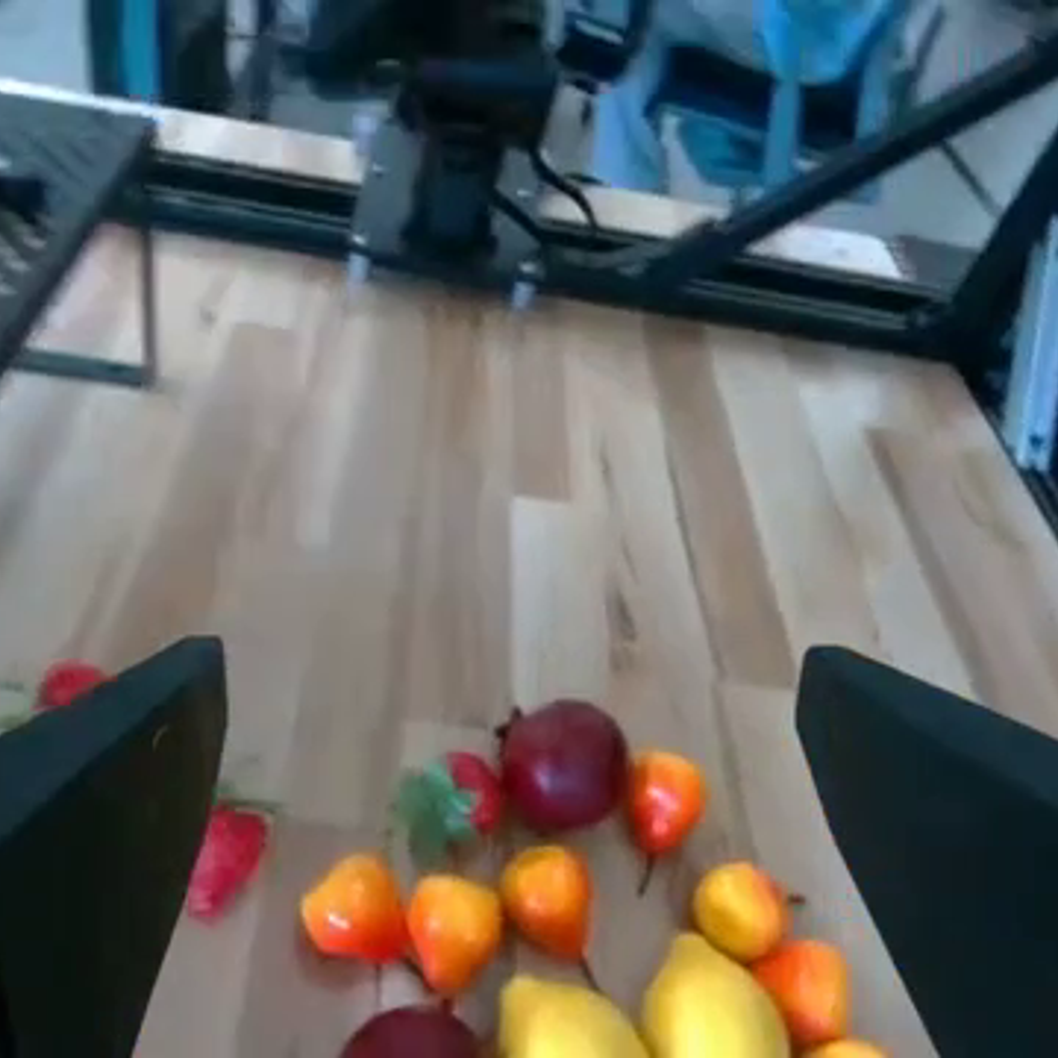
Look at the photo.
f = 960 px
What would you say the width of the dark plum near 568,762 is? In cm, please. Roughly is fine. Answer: About 5 cm.
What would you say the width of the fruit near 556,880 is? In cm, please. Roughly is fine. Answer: About 3 cm.
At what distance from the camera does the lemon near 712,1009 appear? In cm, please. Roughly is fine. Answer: 29 cm.
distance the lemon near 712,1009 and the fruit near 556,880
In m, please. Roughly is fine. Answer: About 0.06 m apart.
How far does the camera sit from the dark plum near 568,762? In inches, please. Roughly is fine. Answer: Roughly 14 in.
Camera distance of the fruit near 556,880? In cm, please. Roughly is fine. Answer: I'd estimate 33 cm.
